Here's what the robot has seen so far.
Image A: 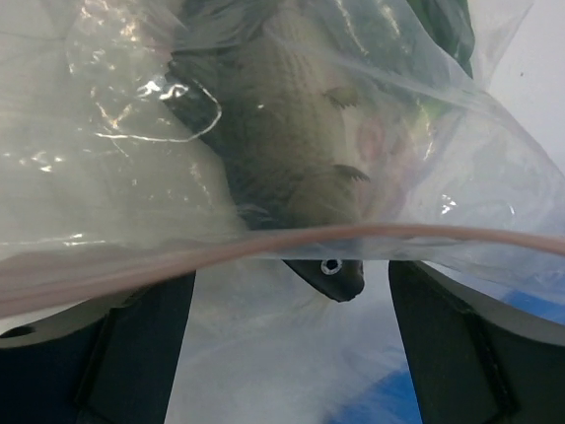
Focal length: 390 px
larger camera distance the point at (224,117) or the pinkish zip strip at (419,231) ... the pinkish zip strip at (419,231)
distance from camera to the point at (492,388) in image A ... 71 millimeters
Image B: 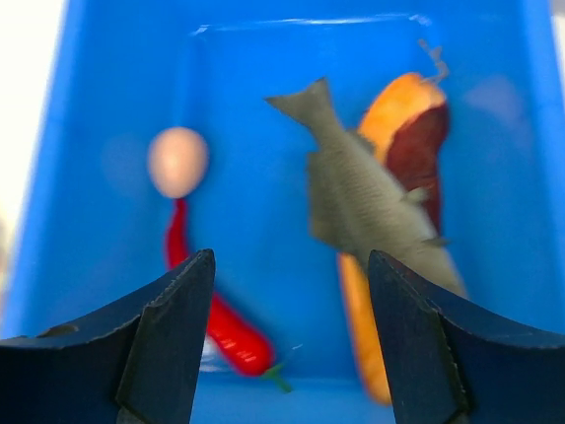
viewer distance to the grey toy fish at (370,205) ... 263 millimeters
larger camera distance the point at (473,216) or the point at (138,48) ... the point at (138,48)
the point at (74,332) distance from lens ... 74 millimeters
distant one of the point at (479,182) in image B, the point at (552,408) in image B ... the point at (479,182) in image B
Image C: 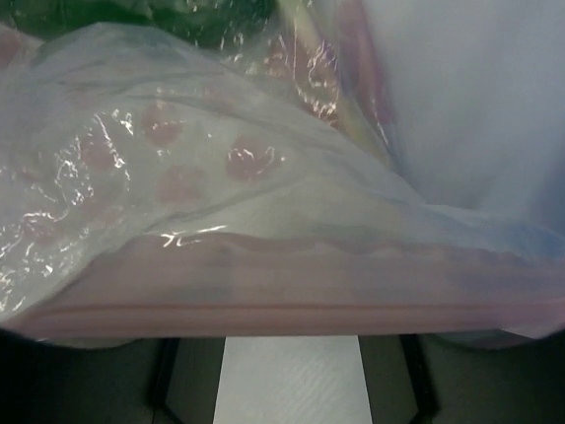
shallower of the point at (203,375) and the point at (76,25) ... the point at (203,375)
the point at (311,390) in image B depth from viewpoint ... 281 millimeters
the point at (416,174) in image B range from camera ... 299 millimeters
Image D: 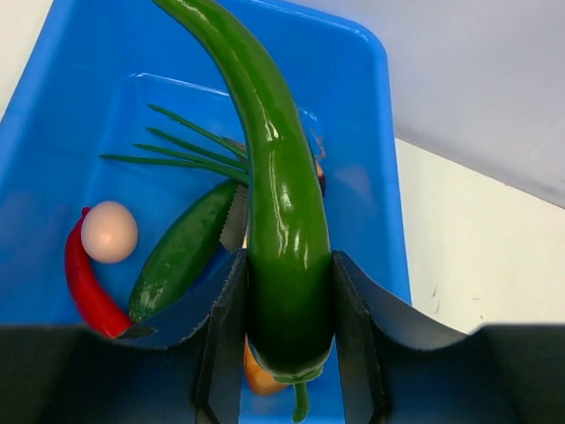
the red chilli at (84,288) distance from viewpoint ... 321 millimeters
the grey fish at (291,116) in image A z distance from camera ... 171 millimeters
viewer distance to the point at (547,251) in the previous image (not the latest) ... 175 millimeters
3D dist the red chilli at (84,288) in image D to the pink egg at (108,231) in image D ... 50 millimeters
